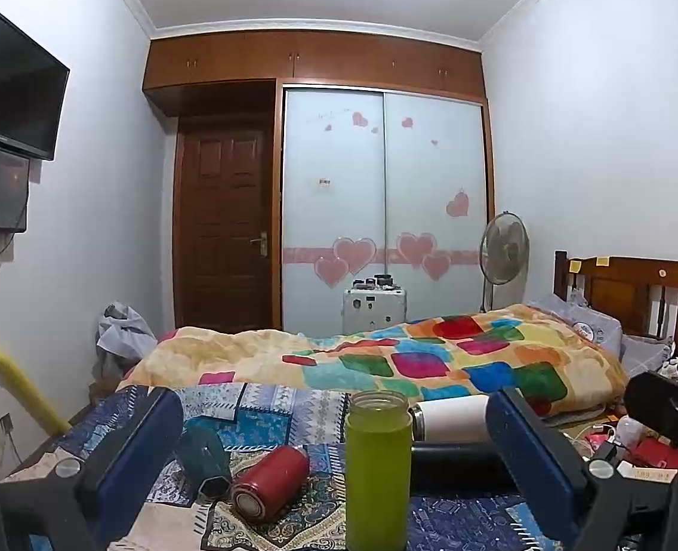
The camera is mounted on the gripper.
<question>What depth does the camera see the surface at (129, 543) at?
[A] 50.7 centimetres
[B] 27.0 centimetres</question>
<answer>B</answer>
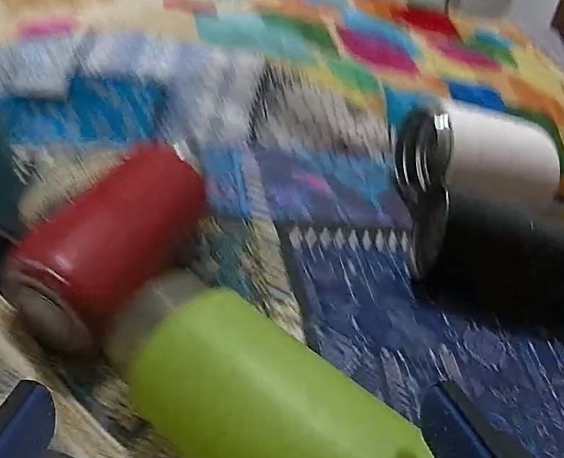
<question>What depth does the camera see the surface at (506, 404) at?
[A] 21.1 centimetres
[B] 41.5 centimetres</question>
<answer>A</answer>
